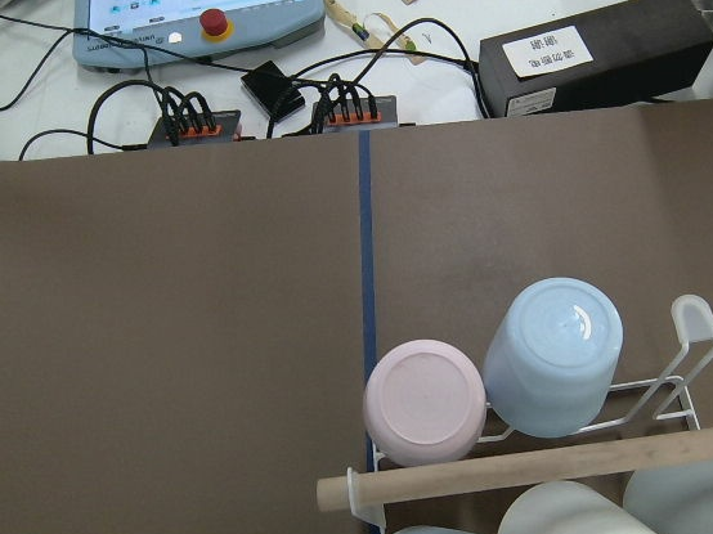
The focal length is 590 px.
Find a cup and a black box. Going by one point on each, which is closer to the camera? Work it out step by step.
Cup: pixel (550, 363), depth ≈ 28.9 cm
Black box: pixel (648, 45), depth ≈ 60.1 cm
Compare the depths: 28.9 < 60.1
Closer: cup
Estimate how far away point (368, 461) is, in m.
0.431
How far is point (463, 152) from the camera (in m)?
0.524
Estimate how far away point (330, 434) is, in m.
0.440
